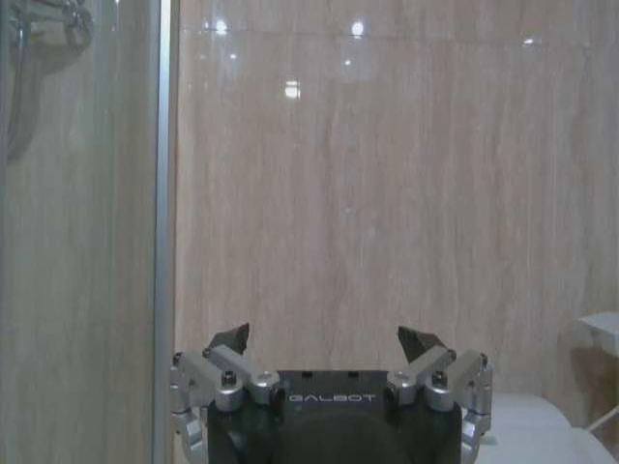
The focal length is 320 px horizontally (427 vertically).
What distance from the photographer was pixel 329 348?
72.1 cm

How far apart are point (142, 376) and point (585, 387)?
38.71 inches

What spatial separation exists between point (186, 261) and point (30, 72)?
0.463 metres

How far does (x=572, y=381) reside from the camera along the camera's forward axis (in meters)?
0.723

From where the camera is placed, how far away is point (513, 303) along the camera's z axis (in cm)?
72.8

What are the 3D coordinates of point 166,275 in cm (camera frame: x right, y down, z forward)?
(-31.6, 6.0, 69.3)

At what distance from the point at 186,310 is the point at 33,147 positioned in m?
0.432

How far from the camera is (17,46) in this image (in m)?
0.709

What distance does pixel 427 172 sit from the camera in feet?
2.431

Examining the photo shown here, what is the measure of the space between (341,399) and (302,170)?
0.626 m

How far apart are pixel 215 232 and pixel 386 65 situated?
1.653ft

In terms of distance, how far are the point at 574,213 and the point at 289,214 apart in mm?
672

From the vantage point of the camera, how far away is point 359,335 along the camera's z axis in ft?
2.370

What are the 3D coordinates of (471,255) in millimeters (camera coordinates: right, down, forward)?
(370, 28, 732)

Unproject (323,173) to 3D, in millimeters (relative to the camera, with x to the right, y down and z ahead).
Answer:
(28, -115, 741)

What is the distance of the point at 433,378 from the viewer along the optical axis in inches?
5.78

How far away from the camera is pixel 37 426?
677 millimetres

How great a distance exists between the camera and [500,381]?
716mm
